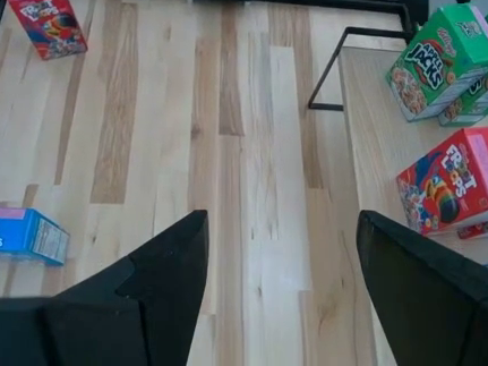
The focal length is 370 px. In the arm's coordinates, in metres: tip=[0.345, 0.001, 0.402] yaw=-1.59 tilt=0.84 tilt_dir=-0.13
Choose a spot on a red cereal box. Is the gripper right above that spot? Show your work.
Red cereal box: pixel (464, 186)
Going straight down, the gripper lands at: (218, 322)
Offset right in the image ≈ 0.196 m
Offset up in the image ≈ 0.096 m
Image right, in the arm's axes = (cos(yaw), sin(yaw)) = (cos(-1.59), sin(-1.59)) = (-0.019, -1.000)
Image up, in the arm's axes = (-sin(yaw), cos(yaw)) = (1.000, -0.019)
Move = offset right × image right + offset up × image up = 0.196 × (-0.019, -1.000) + 0.096 × (1.000, -0.019) = (0.092, -0.198) m
Target = tip + move = (0.345, 0.001) + (0.092, -0.198) = (0.437, -0.197) m
Length of the move = √(0.092² + (-0.198)²) = 0.218 m
Lined up (within 0.02 m)? 0.218 ≥ 0.02, so no
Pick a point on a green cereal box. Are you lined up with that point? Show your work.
Green cereal box: pixel (454, 50)
Going straight down, the gripper lands at: (218, 322)
Offset right in the image ≈ 0.212 m
Offset up in the image ≈ 0.236 m
Image right, in the arm's axes = (cos(yaw), sin(yaw)) = (cos(-1.59), sin(-1.59)) = (-0.019, -1.000)
Image up, in the arm's axes = (-sin(yaw), cos(yaw)) = (1.000, -0.019)
Move = offset right × image right + offset up × image up = 0.212 × (-0.019, -1.000) + 0.236 × (1.000, -0.019) = (0.232, -0.216) m
Target = tip + move = (0.345, 0.001) + (0.232, -0.216) = (0.577, -0.215) m
Length of the move = √(0.232² + (-0.216)²) = 0.317 m
Lined up (within 0.02 m)? 0.317 ≥ 0.02, so no
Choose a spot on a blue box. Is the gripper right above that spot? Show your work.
Blue box: pixel (11, 231)
Going straight down, the gripper lands at: (218, 322)
Offset right in the image ≈ -0.218 m
Offset up in the image ≈ 0.072 m
Image right, in the arm's axes = (cos(yaw), sin(yaw)) = (cos(-1.59), sin(-1.59)) = (-0.019, -1.000)
Image up, in the arm's axes = (-sin(yaw), cos(yaw)) = (1.000, -0.019)
Move = offset right × image right + offset up × image up = -0.218 × (-0.019, -1.000) + 0.072 × (1.000, -0.019) = (0.076, 0.217) m
Target = tip + move = (0.345, 0.001) + (0.076, 0.217) = (0.421, 0.218) m
Length of the move = √(0.076² + 0.217²) = 0.230 m
Lined up (within 0.02 m)? 0.230 ≥ 0.02, so no
